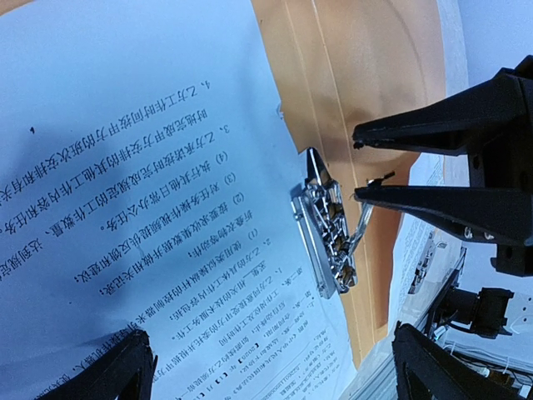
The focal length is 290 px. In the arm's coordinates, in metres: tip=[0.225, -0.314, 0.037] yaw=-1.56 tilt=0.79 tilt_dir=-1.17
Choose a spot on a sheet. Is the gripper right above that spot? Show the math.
Sheet: pixel (151, 175)
Spot straight below the gripper: (214, 309)
Offset right in the image ≈ -0.021 m
Offset up in the image ≈ 0.059 m
Image right, in the arm's axes = (cos(yaw), sin(yaw)) = (cos(-1.56), sin(-1.56)) = (0.011, -1.000)
Image up, in the arm's axes = (-sin(yaw), cos(yaw)) = (1.000, 0.011)
Move = offset right × image right + offset up × image up = -0.021 × (0.011, -1.000) + 0.059 × (1.000, 0.011) = (0.059, 0.022) m
Target = tip + move = (0.225, -0.314) + (0.059, 0.022) = (0.284, -0.292) m
Distance to move = √(0.059² + 0.022²) = 0.063 m
Lined up (within 0.02 m)? 0.063 ≥ 0.02, so no
